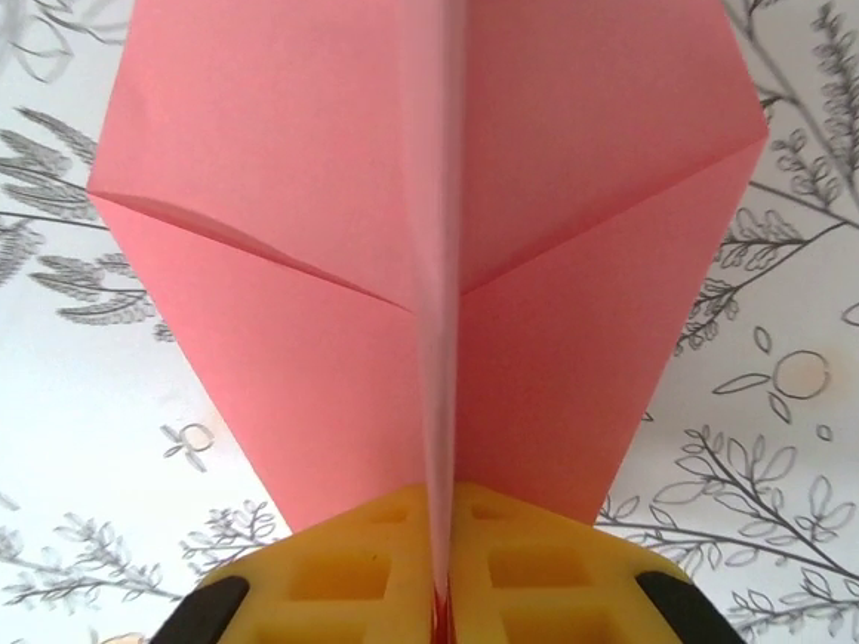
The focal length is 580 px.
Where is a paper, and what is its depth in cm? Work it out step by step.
Location: (331, 173)
Endpoints: (129, 258), (710, 258)
Size in pixels = 710 - 129 = 581 px
Actual size: about 8.8 cm
Depth = focal length * actual size / size in pixels = 580 * 8.8 / 581 = 8.8 cm
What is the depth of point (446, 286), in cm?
8.7
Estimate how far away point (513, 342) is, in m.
0.087
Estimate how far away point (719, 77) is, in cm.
8.4
